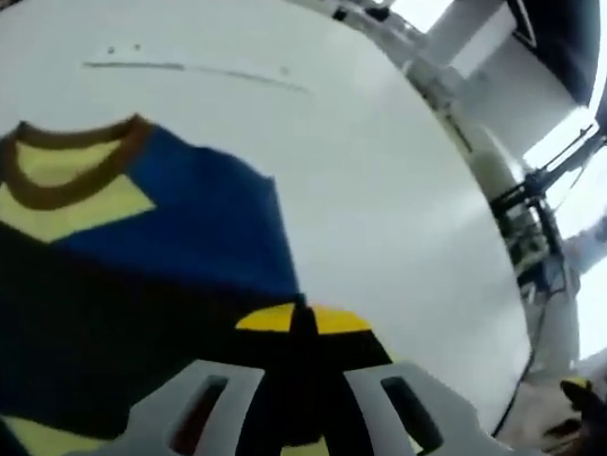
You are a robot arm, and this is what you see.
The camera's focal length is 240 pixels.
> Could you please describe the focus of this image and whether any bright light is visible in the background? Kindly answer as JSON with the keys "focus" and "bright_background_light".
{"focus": "somewhat blurry", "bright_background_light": true}
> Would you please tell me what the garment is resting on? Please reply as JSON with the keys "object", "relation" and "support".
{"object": "garment", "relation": "on", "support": "white table"}
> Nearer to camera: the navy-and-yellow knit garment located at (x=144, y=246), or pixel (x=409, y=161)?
The navy-and-yellow knit garment located at (x=144, y=246).
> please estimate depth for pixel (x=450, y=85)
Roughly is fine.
2392 millimetres.
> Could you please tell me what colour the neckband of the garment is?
Brown
